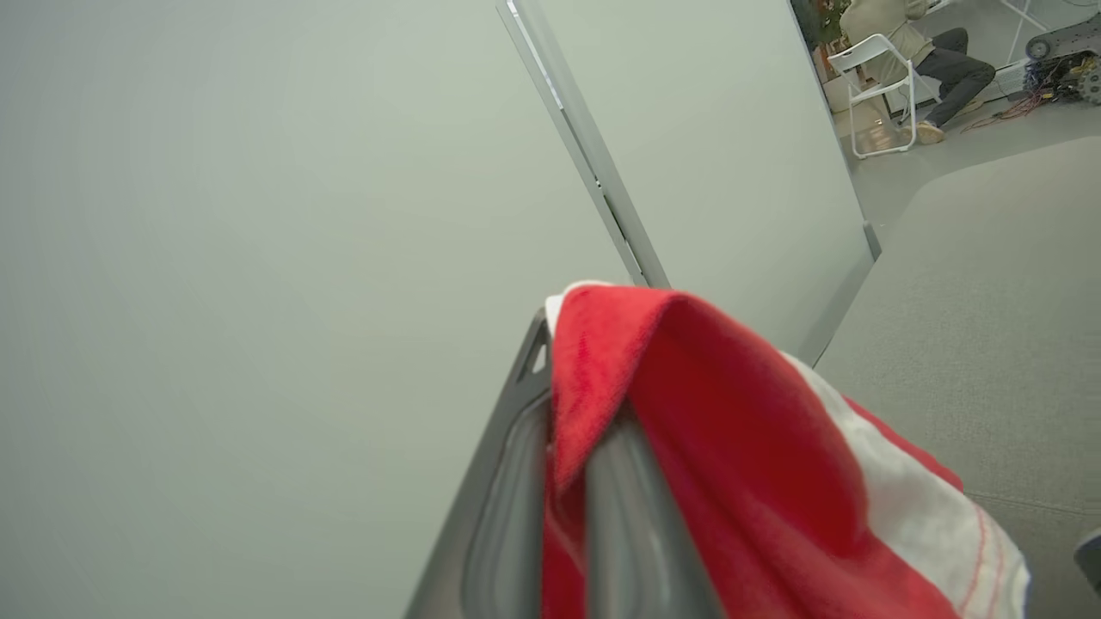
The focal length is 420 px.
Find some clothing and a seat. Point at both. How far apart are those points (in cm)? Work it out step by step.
Clothing: at (965, 74), depth: about 230.9 cm
Seat: at (873, 45), depth: about 238.6 cm
Gap in the image plane: about 55.1 cm
Depth gap = 238.6 - 230.9 = 7.7 cm
Distance = sqrt(gap in the image plane^2 + depth gap^2) = sqrt(55.1^2 + 7.7^2) = 55.6 cm
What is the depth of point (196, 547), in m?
0.397
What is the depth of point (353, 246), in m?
0.498
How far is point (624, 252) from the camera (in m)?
0.759
